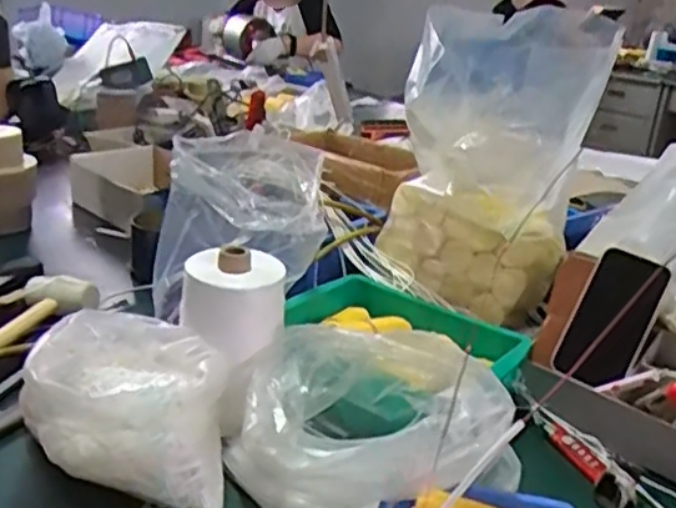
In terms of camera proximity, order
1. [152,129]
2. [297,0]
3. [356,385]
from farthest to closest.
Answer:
[297,0] → [152,129] → [356,385]

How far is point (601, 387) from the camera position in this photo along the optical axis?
713 millimetres

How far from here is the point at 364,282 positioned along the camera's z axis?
0.881 metres

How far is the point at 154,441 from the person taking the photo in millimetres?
577

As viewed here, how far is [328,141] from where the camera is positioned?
1.252 metres

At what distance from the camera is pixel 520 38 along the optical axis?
872 millimetres

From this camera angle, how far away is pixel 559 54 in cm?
77.9

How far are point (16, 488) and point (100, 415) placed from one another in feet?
0.430

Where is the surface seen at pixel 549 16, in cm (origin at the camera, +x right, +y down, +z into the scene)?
(25.1, -28.1, 87.2)

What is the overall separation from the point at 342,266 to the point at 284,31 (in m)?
1.568

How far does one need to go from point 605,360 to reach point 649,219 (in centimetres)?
16.3

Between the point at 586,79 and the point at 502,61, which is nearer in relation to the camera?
the point at 586,79

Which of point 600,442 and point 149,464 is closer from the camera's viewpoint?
point 149,464

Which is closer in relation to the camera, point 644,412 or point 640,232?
point 644,412

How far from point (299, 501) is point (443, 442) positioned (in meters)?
0.134

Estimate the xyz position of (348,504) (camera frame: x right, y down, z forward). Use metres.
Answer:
(0.008, 0.197, 0.582)

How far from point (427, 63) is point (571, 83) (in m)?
0.150

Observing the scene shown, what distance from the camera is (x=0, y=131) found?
1.076 m

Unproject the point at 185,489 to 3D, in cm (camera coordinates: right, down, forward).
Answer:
(-12.3, 18.9, 59.5)

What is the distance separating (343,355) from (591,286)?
28.7cm

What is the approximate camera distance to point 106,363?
65.2cm

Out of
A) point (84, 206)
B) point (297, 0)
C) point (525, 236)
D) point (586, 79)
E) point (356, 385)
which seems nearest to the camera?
point (356, 385)

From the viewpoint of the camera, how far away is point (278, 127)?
1238mm
